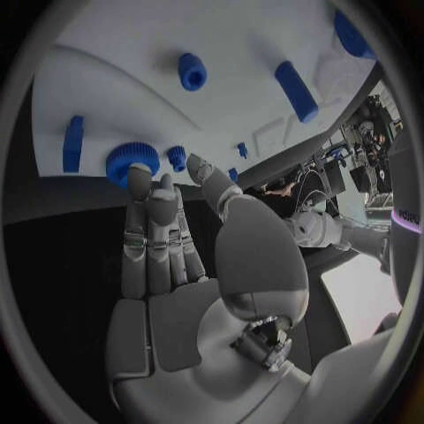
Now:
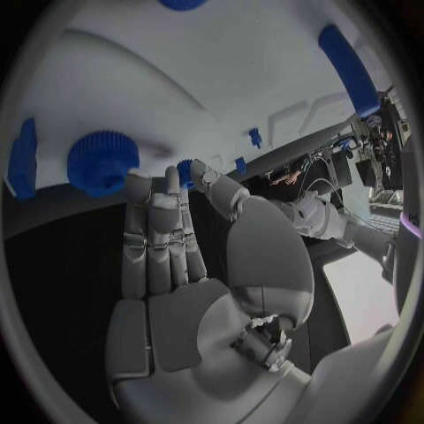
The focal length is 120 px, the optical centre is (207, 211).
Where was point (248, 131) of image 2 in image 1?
[236, 145]
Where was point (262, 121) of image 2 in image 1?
[248, 137]
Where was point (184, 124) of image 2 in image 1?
[185, 139]
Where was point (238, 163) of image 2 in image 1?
[230, 174]
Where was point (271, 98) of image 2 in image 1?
[251, 118]
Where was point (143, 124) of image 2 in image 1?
[156, 138]
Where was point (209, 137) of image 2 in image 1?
[205, 150]
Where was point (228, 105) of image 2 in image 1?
[218, 126]
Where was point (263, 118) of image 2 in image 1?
[248, 135]
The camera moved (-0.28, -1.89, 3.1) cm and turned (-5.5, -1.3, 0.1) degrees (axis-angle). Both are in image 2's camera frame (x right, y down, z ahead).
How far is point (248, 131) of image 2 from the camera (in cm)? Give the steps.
Match in image 1: (236, 145)
Lens distortion: too large to triangulate
Estimated depth ~ 14.0 cm
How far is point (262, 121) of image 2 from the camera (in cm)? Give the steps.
Match in image 1: (248, 137)
Lens distortion: too large to triangulate
Estimated depth ~ 12.2 cm
